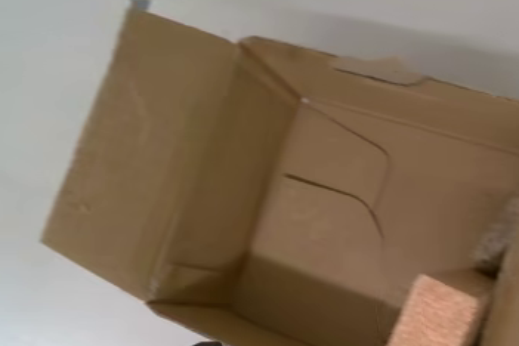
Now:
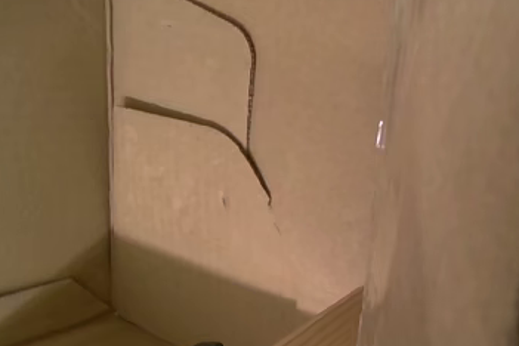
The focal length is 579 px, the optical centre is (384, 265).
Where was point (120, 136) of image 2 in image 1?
[280, 194]
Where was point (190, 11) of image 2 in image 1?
[351, 137]
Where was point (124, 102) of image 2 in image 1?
[286, 176]
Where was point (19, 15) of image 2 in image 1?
[263, 116]
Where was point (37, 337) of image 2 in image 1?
[196, 305]
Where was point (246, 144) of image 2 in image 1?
[373, 209]
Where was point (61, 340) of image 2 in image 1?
[208, 311]
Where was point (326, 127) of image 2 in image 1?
[426, 206]
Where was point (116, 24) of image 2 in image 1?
[294, 134]
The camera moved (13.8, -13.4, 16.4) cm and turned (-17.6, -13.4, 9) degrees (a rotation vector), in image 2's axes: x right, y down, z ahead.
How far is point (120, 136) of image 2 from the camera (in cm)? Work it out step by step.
In image 1: (280, 194)
Lens distortion: small
Corrected for the turn = (280, 194) rotated by (17.6, 13.4, -9) degrees = (389, 11)
Disparity in x = 389 − 120 = 269 px
Pixels from centre = 389 − 384 = 5 px
Depth = (focal length × move right − pixels from centre × move ahead) / disparity = (579 × 13.8 − 5 × 16.4) / 269 = (7990.2 − 82) / 269 = 7908.2 / 269 = 29.4 cm
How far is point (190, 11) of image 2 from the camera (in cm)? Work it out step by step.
In image 1: (351, 137)
Lens distortion: small
Corrected for the turn = (351, 137) rotated by (17.6, 13.4, -9) degrees = (455, -76)
Disparity in x = 455 − 190 = 265 px
Pixels from centre = 455 − 384 = 71 px
Depth = (focal length × move right − pixels from centre × move ahead) / disparity = (579 × 13.8 − 71 × 16.4) / 265 = (7990.2 − 1164.4) / 265 = 6825.8 / 265 = 25.8 cm
